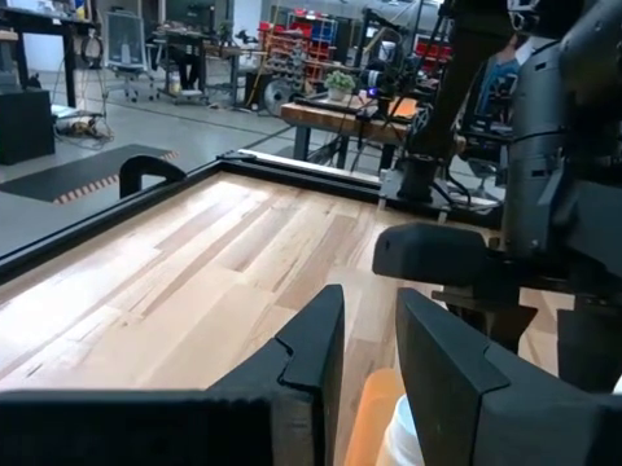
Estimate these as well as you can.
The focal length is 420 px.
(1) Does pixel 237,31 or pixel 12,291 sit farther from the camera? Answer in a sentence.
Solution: Between pixel 237,31 and pixel 12,291, the more distant from the lens is pixel 237,31.
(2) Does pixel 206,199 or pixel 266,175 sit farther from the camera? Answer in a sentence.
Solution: Between pixel 206,199 and pixel 266,175, the more distant from the lens is pixel 266,175.
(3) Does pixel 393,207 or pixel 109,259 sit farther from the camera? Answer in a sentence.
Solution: Between pixel 393,207 and pixel 109,259, the more distant from the lens is pixel 393,207.
